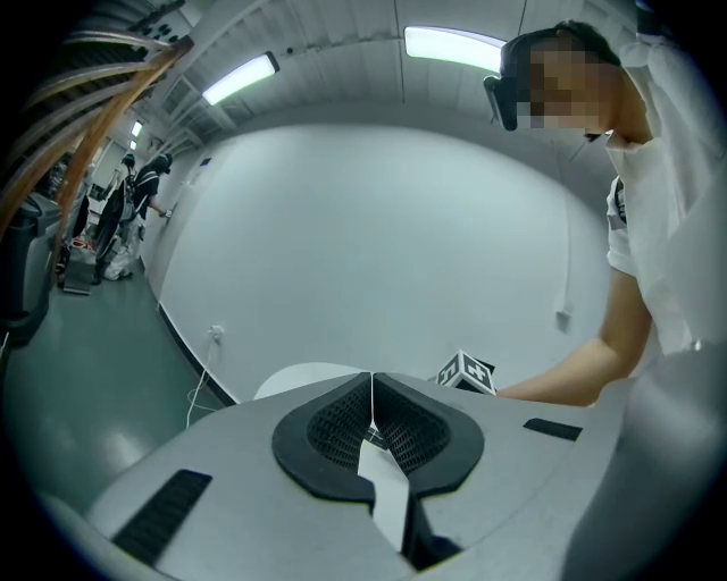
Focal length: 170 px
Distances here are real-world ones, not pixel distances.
How far is the point at <362, 133> located from the point at <515, 251>?
47.5 in or so.
How far is the point at <435, 212> located from the point at <227, 362>?
57.1 in or so.
How far is the point at <224, 363> located from the point at <375, 151>?
64.0 in or so.
Work out how far the point at <515, 251> is from the camera's viewpoint.
It's roughly 26.6 in from the lens.
